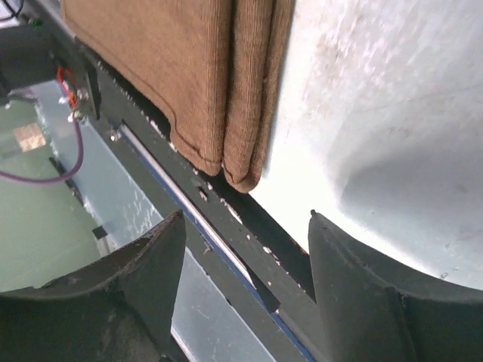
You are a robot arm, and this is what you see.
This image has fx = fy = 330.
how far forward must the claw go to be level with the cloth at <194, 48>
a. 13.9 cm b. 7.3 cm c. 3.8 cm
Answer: b.
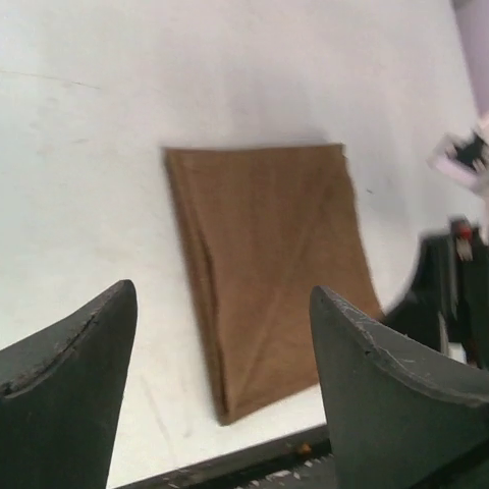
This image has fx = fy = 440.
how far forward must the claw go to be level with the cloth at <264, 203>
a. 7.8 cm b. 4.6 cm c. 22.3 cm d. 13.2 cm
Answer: c.
